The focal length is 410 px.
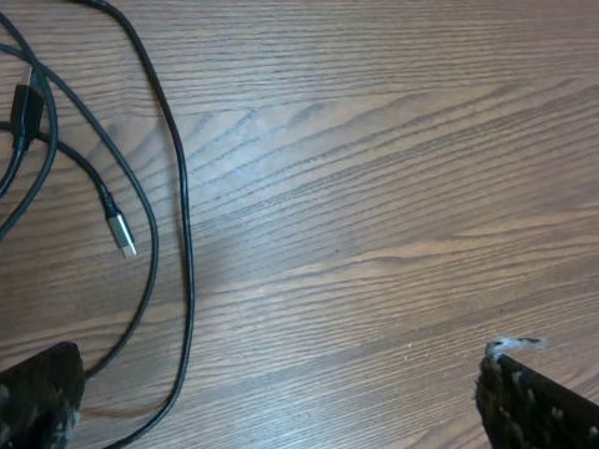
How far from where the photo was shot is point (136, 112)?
261 millimetres

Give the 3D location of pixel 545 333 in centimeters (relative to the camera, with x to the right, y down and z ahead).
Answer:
(23.5, 10.4, 39.2)

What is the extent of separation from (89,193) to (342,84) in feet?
0.644

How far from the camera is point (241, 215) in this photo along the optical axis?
28.8 centimetres

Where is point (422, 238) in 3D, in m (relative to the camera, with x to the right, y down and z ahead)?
(0.102, 0.012, 0.340)

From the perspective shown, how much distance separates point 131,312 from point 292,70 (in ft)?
0.669

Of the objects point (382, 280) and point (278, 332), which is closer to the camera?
point (278, 332)

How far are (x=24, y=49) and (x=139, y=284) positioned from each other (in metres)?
0.160

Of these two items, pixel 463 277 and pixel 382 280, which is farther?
pixel 463 277

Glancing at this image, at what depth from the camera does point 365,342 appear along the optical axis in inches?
12.85

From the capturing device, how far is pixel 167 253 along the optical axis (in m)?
0.272

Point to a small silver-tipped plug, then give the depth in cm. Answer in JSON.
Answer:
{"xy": [120, 235], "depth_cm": 25.7}

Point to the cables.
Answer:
[186, 212]

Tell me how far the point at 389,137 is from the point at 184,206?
0.169 meters

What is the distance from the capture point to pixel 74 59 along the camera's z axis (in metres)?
0.248

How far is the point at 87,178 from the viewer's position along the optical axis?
25.3cm

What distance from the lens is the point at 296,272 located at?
30.4 centimetres

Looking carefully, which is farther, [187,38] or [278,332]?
[278,332]

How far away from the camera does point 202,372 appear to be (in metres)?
0.284
